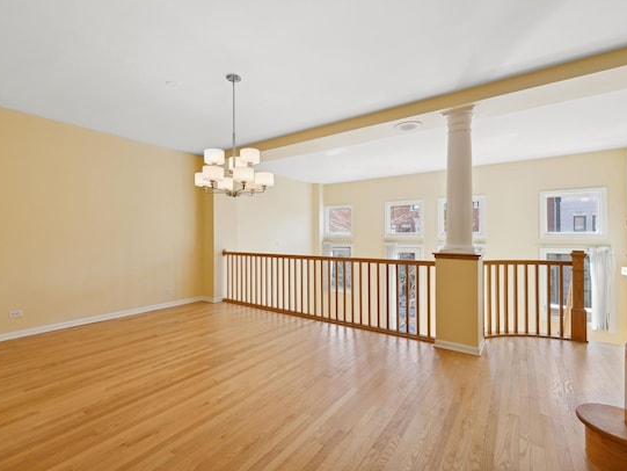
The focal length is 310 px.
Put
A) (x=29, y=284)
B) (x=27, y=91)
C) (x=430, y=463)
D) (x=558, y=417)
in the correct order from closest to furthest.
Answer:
(x=430, y=463) < (x=558, y=417) < (x=27, y=91) < (x=29, y=284)

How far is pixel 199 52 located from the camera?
2.46m

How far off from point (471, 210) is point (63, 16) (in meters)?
3.73

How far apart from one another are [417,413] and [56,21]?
11.9ft

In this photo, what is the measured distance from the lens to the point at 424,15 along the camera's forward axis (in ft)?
6.84

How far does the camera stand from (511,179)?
6103 millimetres

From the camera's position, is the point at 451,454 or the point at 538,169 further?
the point at 538,169

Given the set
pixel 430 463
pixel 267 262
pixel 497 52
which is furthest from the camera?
pixel 267 262

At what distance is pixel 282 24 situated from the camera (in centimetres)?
216

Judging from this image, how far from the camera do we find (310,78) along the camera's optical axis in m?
2.87

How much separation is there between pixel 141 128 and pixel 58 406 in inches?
132

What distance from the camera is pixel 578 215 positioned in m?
5.59

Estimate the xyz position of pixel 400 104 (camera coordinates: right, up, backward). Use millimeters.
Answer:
(955, 1442, -3441)

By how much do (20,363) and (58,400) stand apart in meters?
1.08

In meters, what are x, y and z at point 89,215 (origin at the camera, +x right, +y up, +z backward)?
(-3.06, 0.28, -4.12)

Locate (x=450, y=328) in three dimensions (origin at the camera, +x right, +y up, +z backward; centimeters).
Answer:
(141, -97, -324)

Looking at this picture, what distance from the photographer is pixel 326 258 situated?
4644 mm

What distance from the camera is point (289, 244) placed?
7894 mm

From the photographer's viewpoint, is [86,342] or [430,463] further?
[86,342]

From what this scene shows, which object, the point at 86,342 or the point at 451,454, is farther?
the point at 86,342

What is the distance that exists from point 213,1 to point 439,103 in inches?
91.1

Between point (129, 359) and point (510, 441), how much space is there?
3.14 meters

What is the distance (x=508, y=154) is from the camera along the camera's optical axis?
5588mm
